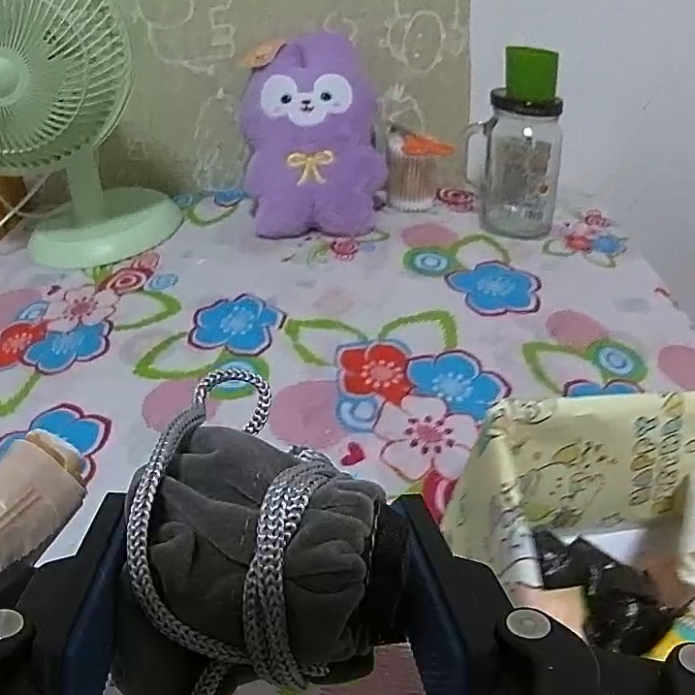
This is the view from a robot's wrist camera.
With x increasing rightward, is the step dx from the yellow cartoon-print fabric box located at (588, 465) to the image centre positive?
no

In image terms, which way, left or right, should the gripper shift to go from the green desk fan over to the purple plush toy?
right

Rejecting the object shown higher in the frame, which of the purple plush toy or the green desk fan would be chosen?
the purple plush toy

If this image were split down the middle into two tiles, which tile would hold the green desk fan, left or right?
left

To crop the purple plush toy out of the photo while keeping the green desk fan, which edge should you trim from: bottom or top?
bottom

